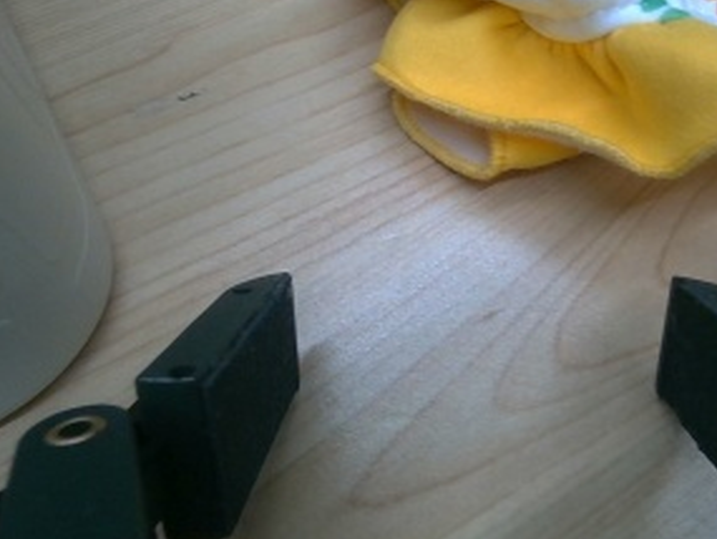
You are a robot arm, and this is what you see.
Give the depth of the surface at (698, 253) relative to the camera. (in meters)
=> Around 0.111 meters.
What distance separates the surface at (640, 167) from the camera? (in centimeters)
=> Roughly 9.9 centimeters from the viewpoint.
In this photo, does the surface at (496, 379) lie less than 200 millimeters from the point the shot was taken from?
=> Yes.
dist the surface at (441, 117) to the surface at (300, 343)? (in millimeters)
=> About 61 millimeters, straight-line.
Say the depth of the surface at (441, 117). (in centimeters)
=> About 12.7 centimeters from the camera.
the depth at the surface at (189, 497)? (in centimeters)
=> Roughly 6.8 centimeters.
